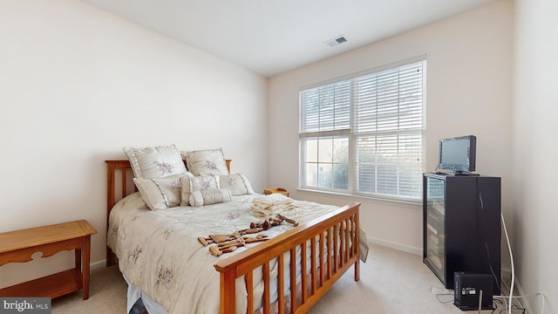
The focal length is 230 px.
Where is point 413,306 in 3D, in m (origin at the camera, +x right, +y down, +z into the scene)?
(1.03, 1.14, 1.76)

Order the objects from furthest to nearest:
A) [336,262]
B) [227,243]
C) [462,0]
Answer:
[462,0] > [336,262] > [227,243]

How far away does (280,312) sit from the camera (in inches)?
50.3

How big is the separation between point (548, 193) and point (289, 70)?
11.1ft

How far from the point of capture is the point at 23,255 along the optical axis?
5.27 ft

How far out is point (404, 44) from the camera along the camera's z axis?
109 inches

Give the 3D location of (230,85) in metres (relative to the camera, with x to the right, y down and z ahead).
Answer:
(-0.76, -1.12, 3.63)

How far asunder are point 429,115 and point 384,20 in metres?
1.16

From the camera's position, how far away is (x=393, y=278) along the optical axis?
2.17m

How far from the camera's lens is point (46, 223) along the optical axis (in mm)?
2059

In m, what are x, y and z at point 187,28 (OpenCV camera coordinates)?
(-1.07, -1.50, 2.69)

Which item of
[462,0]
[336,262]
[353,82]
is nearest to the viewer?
[336,262]

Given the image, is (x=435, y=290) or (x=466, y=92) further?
(x=466, y=92)

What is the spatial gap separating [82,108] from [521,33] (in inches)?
157

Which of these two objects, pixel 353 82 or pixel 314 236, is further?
pixel 353 82

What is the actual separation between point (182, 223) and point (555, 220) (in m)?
2.29

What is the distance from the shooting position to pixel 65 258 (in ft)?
7.13

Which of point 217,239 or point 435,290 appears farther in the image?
point 435,290

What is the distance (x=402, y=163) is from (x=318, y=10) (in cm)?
198

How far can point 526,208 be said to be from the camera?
1.79m

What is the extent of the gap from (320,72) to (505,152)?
2.40m

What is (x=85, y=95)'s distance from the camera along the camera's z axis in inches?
89.3

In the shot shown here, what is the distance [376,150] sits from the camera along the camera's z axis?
305cm
